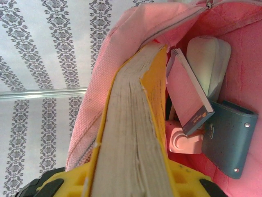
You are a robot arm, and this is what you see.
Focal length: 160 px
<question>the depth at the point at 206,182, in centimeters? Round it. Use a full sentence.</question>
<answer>The point at 206,182 sits 6 centimeters from the camera.</answer>
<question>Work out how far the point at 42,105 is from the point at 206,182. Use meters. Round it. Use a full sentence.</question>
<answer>The point at 206,182 lies at a distance from the point at 42,105 of about 0.95 meters.</answer>
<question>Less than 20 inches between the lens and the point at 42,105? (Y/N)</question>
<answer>N</answer>
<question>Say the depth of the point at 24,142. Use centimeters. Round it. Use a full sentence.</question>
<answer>The point at 24,142 has a depth from the camera of 77 centimeters.</answer>
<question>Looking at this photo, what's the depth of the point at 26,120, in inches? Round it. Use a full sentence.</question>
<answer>Along the camera's viewing axis, the point at 26,120 is 32 inches out.</answer>
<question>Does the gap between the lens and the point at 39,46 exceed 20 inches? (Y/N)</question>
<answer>Y</answer>
